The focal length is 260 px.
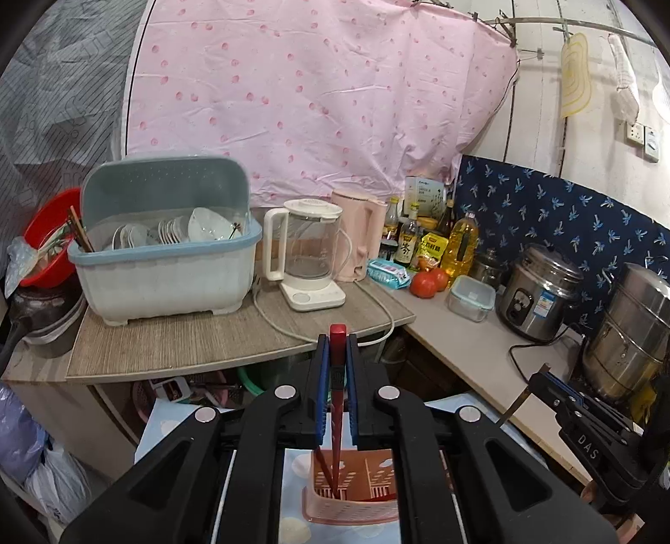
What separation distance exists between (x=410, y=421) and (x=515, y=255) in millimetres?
1123

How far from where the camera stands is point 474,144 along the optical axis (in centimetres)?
102.3

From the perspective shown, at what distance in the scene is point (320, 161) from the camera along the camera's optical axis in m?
0.74

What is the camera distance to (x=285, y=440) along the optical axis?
2.52 inches

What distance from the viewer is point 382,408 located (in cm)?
7.3

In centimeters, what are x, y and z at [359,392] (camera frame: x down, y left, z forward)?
(4.1, -0.8, 8.2)

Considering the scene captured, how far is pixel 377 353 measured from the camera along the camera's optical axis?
734mm

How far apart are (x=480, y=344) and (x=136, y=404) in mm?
931

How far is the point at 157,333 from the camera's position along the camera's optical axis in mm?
418

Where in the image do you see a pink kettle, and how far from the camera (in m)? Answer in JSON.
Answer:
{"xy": [357, 235], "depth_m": 0.685}

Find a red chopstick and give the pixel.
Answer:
[336,405]

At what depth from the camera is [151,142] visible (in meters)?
0.47

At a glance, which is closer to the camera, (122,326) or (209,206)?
(122,326)

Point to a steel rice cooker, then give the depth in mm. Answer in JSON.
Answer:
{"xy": [540, 290], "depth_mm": 567}

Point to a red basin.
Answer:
(51,235)

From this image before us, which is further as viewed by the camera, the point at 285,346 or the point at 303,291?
the point at 303,291

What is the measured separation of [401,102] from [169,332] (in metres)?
0.99

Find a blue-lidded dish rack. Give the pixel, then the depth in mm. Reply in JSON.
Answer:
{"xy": [166, 260], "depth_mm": 378}

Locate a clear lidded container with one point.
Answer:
(470,297)

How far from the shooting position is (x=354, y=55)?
604mm

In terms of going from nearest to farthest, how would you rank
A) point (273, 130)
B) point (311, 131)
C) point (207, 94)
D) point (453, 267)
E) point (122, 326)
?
1. point (122, 326)
2. point (207, 94)
3. point (273, 130)
4. point (311, 131)
5. point (453, 267)

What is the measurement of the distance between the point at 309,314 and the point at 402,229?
552 millimetres

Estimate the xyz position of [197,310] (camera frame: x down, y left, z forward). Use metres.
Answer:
(0.080, 0.284, 0.485)
